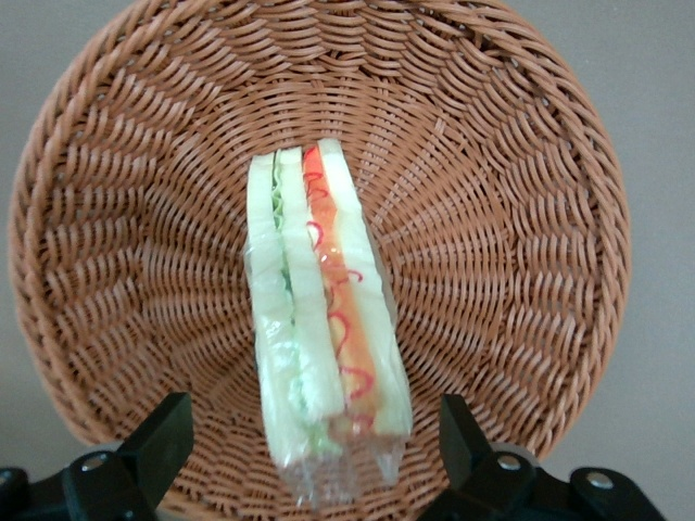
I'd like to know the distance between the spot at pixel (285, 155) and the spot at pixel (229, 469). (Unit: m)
0.179
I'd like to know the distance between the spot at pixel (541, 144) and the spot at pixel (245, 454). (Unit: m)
0.236
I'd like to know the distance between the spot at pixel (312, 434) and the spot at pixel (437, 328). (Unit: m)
0.127
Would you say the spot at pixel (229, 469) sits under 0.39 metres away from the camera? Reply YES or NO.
YES
